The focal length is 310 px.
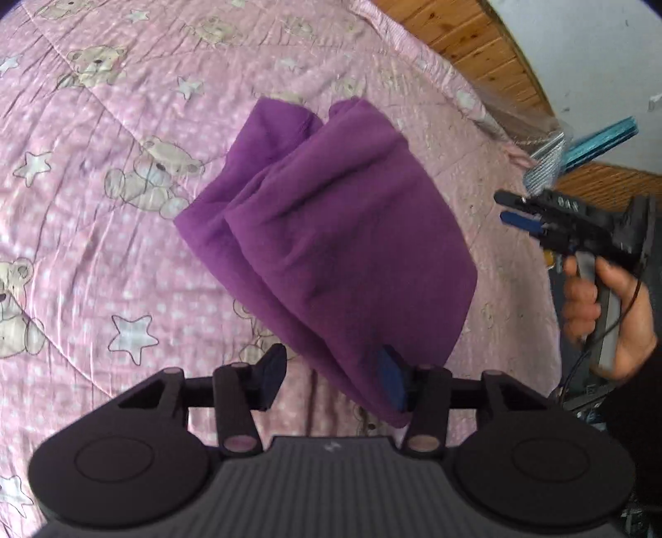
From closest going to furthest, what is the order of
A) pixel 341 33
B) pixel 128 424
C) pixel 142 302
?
pixel 128 424 < pixel 142 302 < pixel 341 33

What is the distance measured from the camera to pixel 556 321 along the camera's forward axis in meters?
0.740

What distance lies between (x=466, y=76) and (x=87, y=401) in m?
0.868

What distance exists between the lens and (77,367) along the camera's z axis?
110 millimetres

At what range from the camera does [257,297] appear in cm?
16.0

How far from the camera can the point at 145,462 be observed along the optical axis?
4.6cm

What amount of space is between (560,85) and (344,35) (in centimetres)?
67.9

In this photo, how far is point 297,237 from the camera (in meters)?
0.160

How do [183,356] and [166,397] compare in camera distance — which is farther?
[183,356]

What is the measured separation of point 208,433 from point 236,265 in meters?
0.096

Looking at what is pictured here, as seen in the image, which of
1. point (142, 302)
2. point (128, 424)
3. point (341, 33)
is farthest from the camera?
point (341, 33)

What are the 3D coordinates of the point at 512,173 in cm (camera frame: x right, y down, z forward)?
(53.3, -32.0, 76.4)

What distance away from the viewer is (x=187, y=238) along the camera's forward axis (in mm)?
159

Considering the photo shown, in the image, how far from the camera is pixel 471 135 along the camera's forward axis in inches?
23.09

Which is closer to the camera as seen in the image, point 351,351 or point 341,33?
point 351,351

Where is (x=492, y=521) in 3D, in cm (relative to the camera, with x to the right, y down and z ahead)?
(2.8, 4.2, 3.6)

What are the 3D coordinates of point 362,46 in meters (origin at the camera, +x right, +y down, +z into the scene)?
(0.046, -0.366, 0.378)

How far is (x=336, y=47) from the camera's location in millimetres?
329

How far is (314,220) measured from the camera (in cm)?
16.3

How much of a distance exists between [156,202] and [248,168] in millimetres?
66

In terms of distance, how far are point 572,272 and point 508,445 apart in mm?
291

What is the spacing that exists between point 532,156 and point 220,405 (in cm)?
111.3

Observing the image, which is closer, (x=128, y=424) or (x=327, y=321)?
(x=128, y=424)
